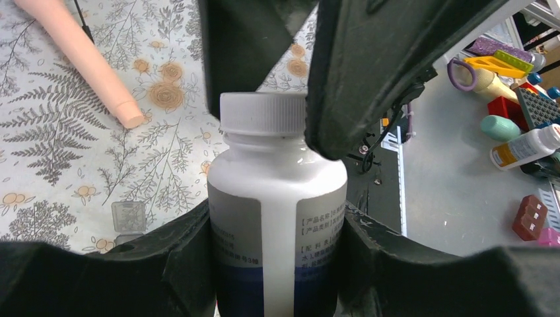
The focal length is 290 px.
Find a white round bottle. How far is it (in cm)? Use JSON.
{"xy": [277, 178], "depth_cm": 8.3}
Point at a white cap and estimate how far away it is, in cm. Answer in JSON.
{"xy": [263, 113], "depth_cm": 8.0}
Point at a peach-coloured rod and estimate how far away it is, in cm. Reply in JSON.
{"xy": [80, 49], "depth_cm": 32.9}
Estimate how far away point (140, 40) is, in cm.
39.8
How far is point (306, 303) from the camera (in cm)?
9.6
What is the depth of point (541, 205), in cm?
51.5
